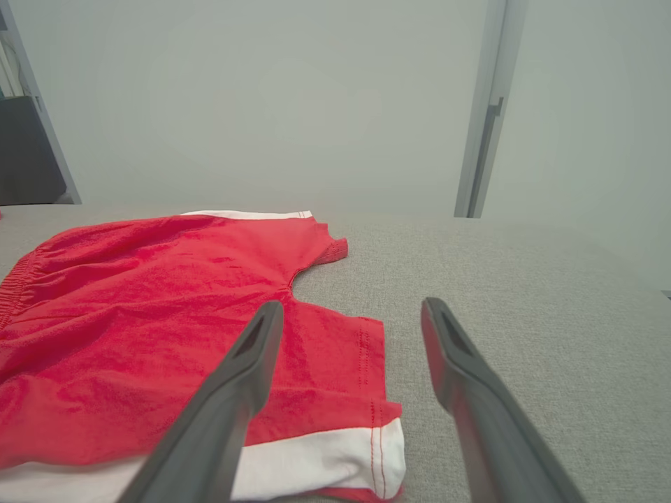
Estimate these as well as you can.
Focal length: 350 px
what is distance of the surface at [147, 241] to the camera
Answer in centimeters. Number only.
Answer: 35.9
Quick sanity check: the surface at [399, 379] more than 43 centimetres out from the camera?
Answer: no
So how far away from us is the surface at [284, 443] in this picture, in centimeters? Number only.
Answer: 18.4
Quick check: how far is the surface at [338, 415] from the surface at [578, 474], in centimeters? Number only.
Answer: 13.7
Depth reading at the surface at [338, 415], in centimeters? Number only.
Answer: 18.3
